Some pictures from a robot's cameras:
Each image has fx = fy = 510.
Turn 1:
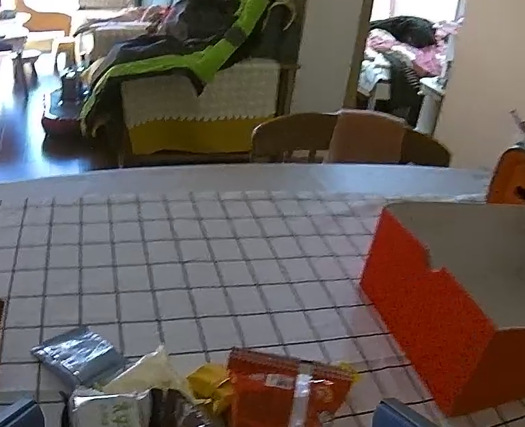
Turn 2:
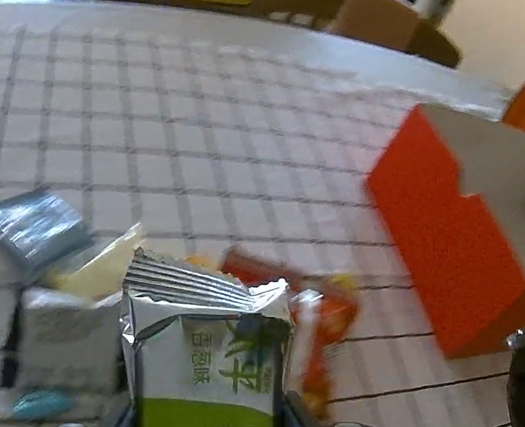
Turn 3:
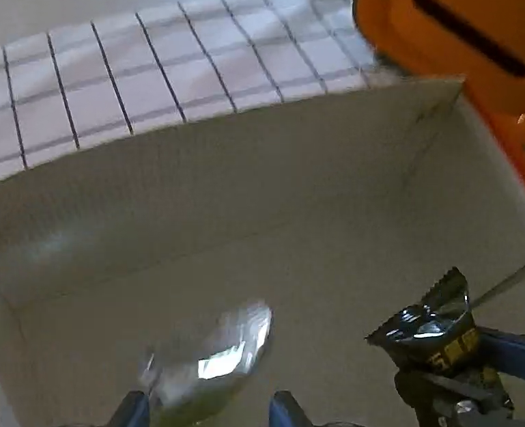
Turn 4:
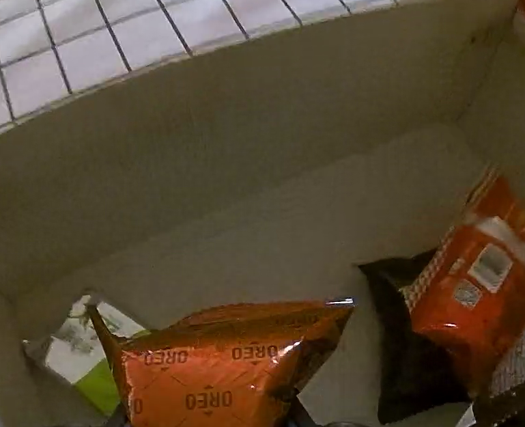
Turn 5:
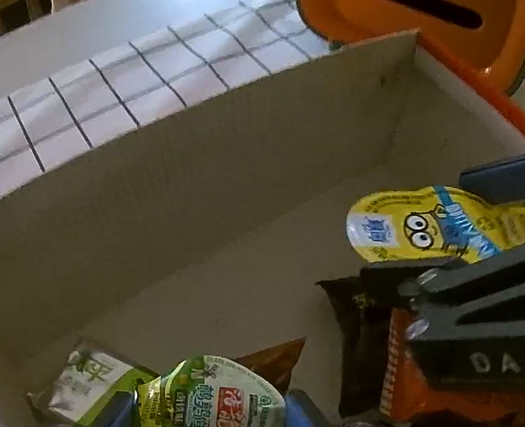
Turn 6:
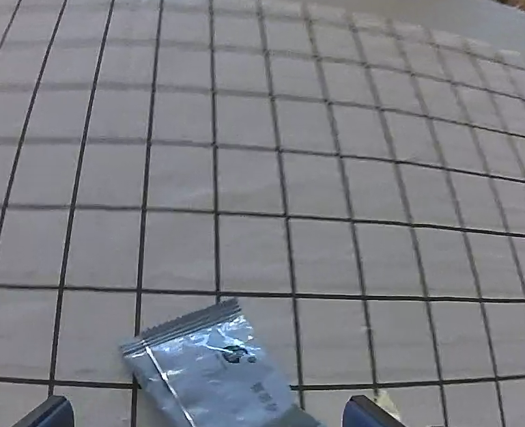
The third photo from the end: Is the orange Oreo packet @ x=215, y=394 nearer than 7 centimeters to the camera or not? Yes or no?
No
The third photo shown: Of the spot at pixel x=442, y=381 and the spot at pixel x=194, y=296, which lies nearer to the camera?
The spot at pixel x=442, y=381
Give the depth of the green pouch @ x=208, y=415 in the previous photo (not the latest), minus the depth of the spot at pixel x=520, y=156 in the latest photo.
-22.5 centimeters
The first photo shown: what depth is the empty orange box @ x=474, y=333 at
40.2 centimeters
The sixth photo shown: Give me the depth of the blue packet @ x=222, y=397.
20.6 centimeters
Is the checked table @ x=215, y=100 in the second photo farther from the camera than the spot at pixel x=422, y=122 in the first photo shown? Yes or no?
No
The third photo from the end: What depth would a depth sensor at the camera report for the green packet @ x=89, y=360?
20.3 centimeters
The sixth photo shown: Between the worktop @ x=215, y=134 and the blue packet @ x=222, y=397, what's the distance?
16.3 centimeters
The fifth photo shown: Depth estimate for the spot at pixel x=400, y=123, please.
31.2 centimeters
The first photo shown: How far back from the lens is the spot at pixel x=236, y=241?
63.7 centimeters
